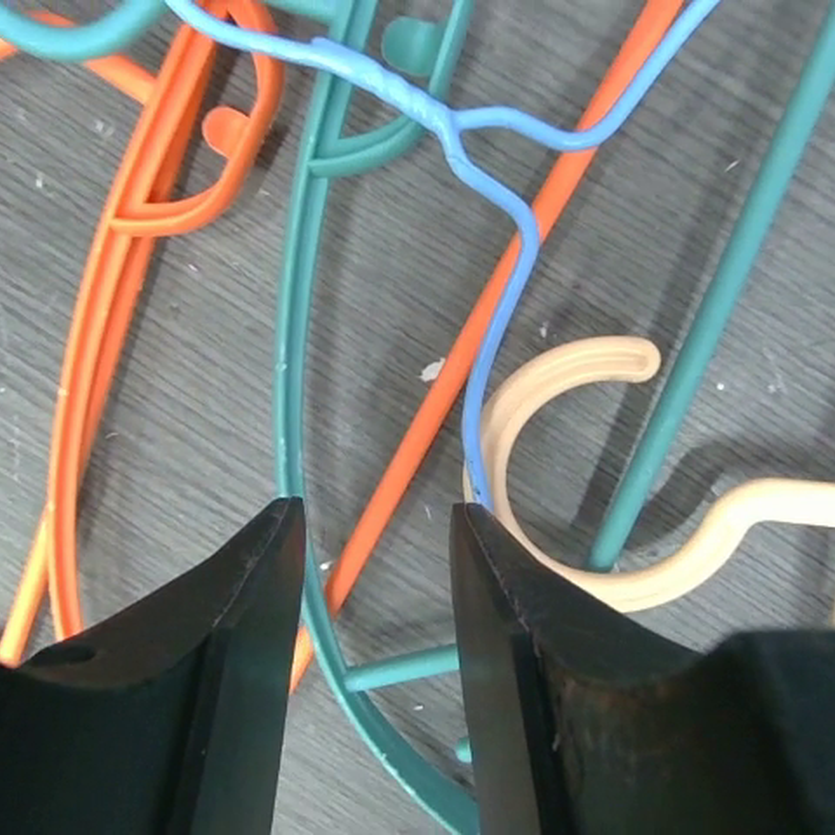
**Question:** If the photo is flipped horizontally, on which side of the tan hook at 644,588 would the orange bar at 434,414 appear: left or right?
[A] left [B] right
**Answer:** [B]

**Question:** Counting items across the picture from one side, which side, right or left, should you count from for the orange bar at 434,414 to be counted after the tan hook at 644,588?
[A] right [B] left
**Answer:** [A]

